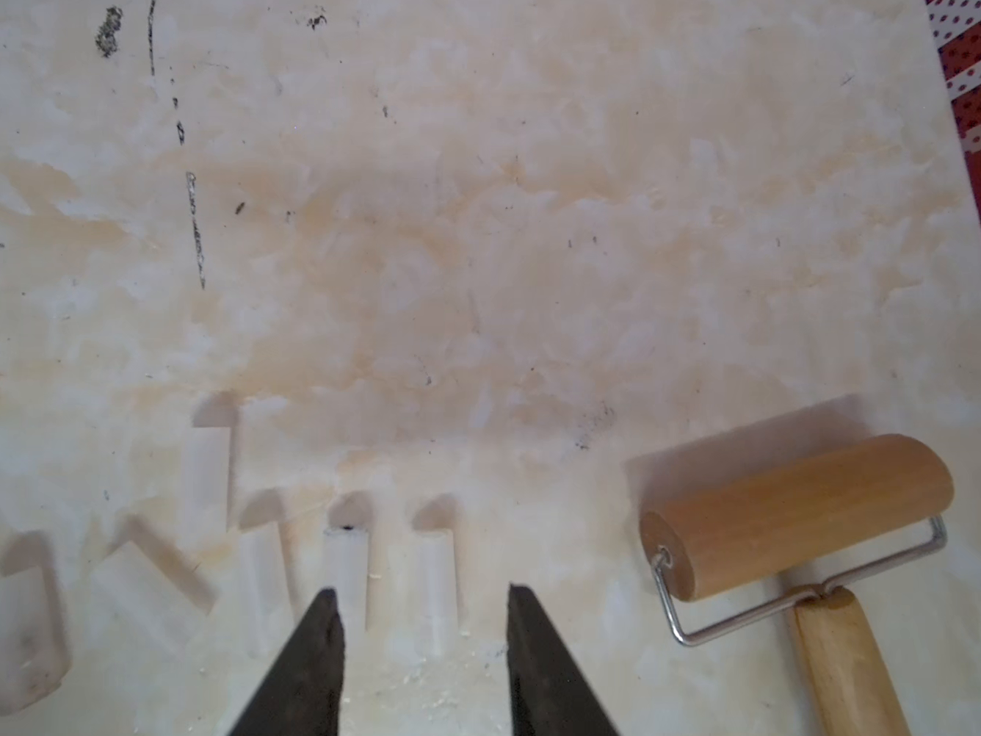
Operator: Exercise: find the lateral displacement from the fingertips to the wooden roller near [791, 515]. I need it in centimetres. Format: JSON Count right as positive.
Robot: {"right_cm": 12.2}
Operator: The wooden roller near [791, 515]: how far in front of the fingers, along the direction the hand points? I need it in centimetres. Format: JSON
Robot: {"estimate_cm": 6.3}
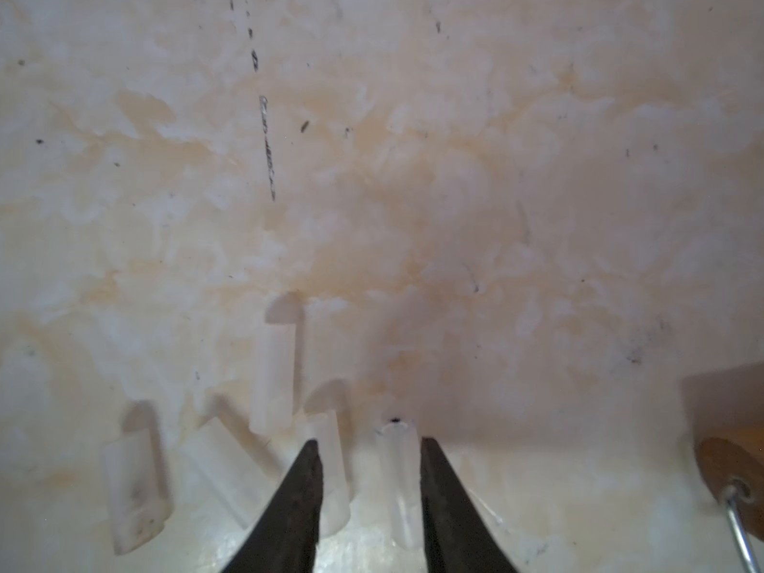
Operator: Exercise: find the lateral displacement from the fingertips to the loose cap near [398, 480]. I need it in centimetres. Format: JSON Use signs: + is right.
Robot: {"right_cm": 1.0}
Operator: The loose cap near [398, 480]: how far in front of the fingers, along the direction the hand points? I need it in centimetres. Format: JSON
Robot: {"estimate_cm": 1.6}
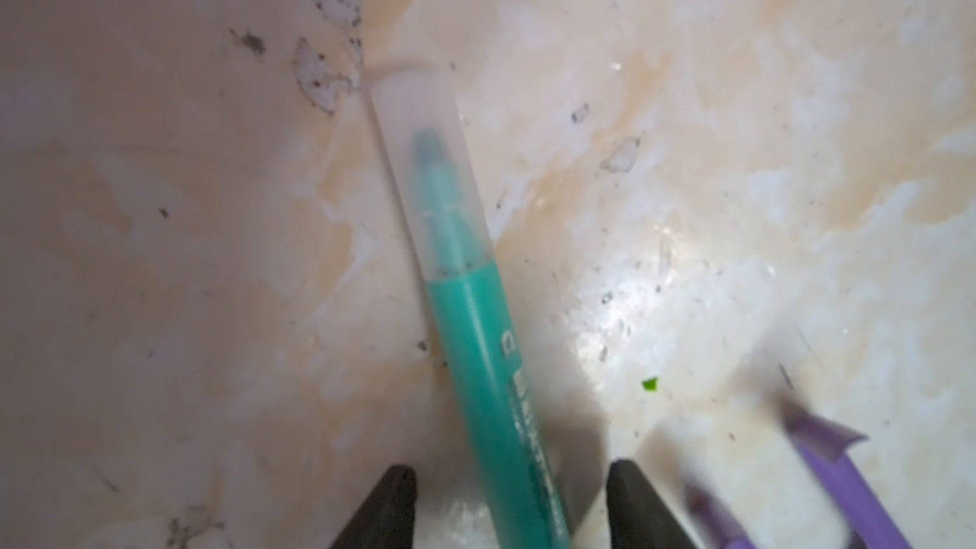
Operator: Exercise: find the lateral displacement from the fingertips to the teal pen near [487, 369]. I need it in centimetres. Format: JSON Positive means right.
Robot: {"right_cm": -0.4}
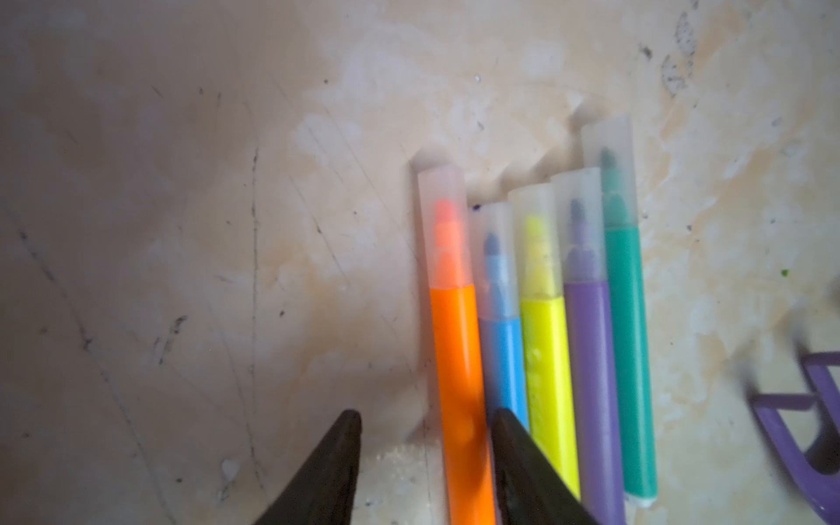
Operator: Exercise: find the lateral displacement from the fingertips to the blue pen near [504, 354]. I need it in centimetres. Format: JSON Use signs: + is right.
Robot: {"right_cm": 2.6}
